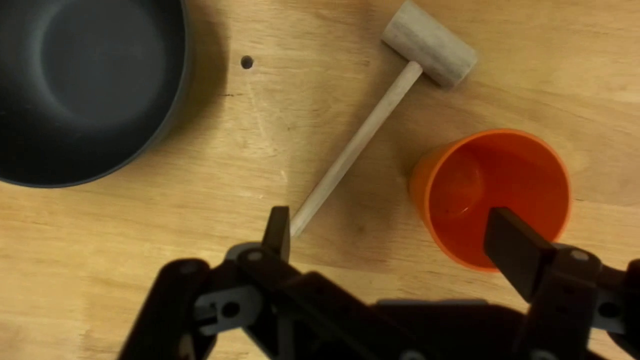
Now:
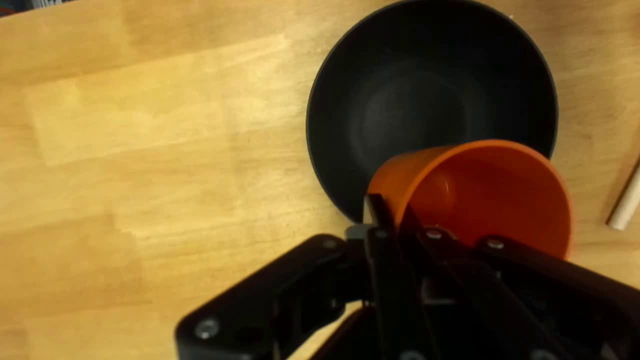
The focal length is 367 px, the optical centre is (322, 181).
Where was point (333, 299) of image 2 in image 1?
on the gripper
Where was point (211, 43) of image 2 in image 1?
out of view
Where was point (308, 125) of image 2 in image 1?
out of view
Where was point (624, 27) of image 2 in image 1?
[349, 19]
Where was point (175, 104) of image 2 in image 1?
out of view
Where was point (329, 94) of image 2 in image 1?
out of view
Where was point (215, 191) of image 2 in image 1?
out of view
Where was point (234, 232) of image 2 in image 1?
out of view
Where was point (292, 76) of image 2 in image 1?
out of view
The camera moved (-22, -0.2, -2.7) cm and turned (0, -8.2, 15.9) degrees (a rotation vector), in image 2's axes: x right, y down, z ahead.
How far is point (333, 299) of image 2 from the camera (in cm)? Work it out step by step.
In image 1: it moves with the camera, so can't triangulate
Depth by eye ≈ 12.3 cm
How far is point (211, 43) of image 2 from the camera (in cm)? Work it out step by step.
In image 1: out of view, so can't triangulate
Depth by eye ≈ 34.3 cm
